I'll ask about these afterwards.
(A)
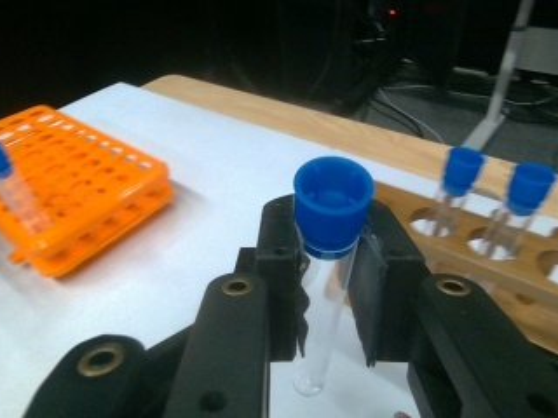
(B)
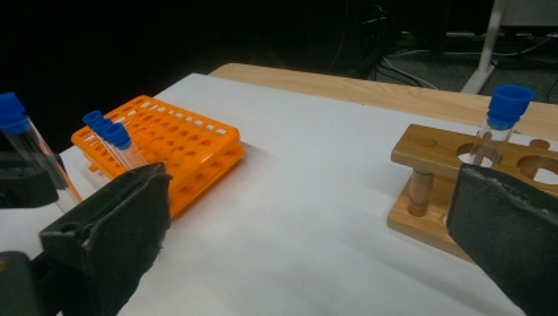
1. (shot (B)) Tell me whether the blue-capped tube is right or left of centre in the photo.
Left.
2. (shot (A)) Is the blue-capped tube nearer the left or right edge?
Right.
